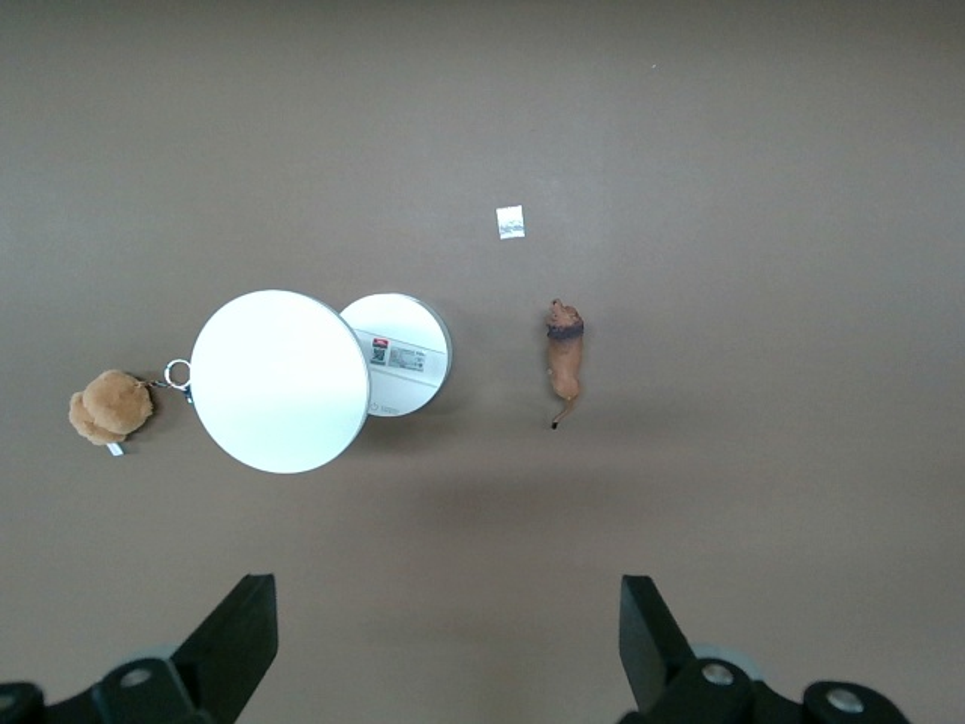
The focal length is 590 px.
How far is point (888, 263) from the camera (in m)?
0.55
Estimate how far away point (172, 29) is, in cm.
55.6
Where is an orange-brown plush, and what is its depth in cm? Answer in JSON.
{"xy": [112, 408], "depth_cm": 56.9}
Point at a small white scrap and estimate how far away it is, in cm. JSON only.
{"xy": [507, 217], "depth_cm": 56.3}
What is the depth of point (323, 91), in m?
0.56
